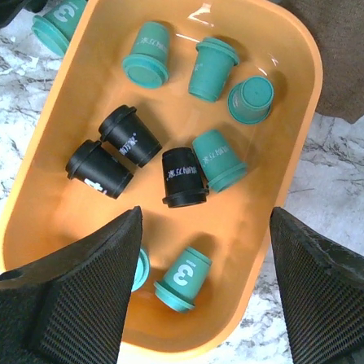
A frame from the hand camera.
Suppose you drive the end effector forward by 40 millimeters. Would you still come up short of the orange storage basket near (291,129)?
yes
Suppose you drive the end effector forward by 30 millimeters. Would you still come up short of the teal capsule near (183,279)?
no
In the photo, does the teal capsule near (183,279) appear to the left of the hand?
yes
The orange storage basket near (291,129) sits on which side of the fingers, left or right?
right
